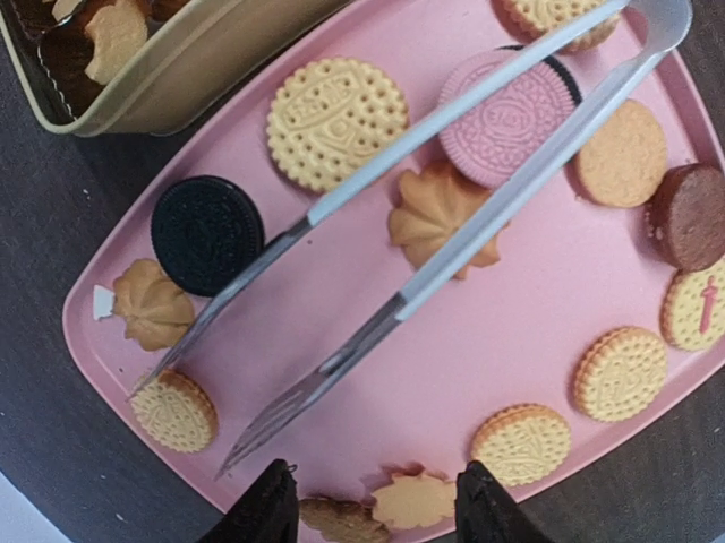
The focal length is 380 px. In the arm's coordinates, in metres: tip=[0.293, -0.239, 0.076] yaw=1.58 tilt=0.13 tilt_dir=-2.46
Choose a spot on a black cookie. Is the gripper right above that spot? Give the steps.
Black cookie: at (207, 229)
Spot straight below the gripper: (390, 362)
Offset right in the picture ≈ -0.066 m
Offset up in the picture ≈ 0.058 m
Picture right, in the arm's axes = (cos(yaw), sin(yaw)) = (cos(1.58), sin(1.58)) = (-0.009, 1.000)
Picture up, in the arm's axes = (-sin(yaw), cos(yaw)) = (-1.000, -0.009)
Move = offset right · picture right + offset up · picture up = -0.066 · (-0.009, 1.000) + 0.058 · (-1.000, -0.009) = (-0.057, -0.067) m
Goal = tip + move = (0.293, -0.239) + (-0.057, -0.067) = (0.236, -0.306) m
Distance to move = √((-0.057)² + (-0.067)²) = 0.088 m
Lined up (within 0.02 m)? 0.088 ≥ 0.02, so no
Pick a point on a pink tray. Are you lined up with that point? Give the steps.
Pink tray: at (500, 339)
Spot straight below the gripper: (390, 362)
Offset right in the picture ≈ 0.044 m
Offset up in the picture ≈ 0.012 m
Picture right, in the arm's axes = (cos(yaw), sin(yaw)) = (cos(1.58), sin(1.58)) = (-0.009, 1.000)
Picture up, in the arm's axes = (-sin(yaw), cos(yaw)) = (-1.000, -0.009)
Move = offset right · picture right + offset up · picture up = 0.044 · (-0.009, 1.000) + 0.012 · (-1.000, -0.009) = (-0.012, 0.044) m
Goal = tip + move = (0.293, -0.239) + (-0.012, 0.044) = (0.281, -0.195) m
Distance to move = √((-0.012)² + 0.044²) = 0.046 m
Lined up (within 0.02 m)? 0.046 ≥ 0.02, so no
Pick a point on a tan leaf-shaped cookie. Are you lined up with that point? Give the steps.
Tan leaf-shaped cookie: at (416, 502)
Spot straight below the gripper: (390, 362)
Offset right in the picture ≈ 0.015 m
Offset up in the picture ≈ -0.074 m
Picture right, in the arm's axes = (cos(yaw), sin(yaw)) = (cos(1.58), sin(1.58)) = (-0.009, 1.000)
Picture up, in the arm's axes = (-sin(yaw), cos(yaw)) = (-1.000, -0.009)
Move = offset right · picture right + offset up · picture up = 0.015 · (-0.009, 1.000) + (-0.074) · (-1.000, -0.009) = (0.074, 0.016) m
Goal = tip + move = (0.293, -0.239) + (0.074, 0.016) = (0.367, -0.223) m
Distance to move = √(0.074² + 0.016²) = 0.076 m
Lined up (within 0.02 m)? 0.076 ≥ 0.02, so no
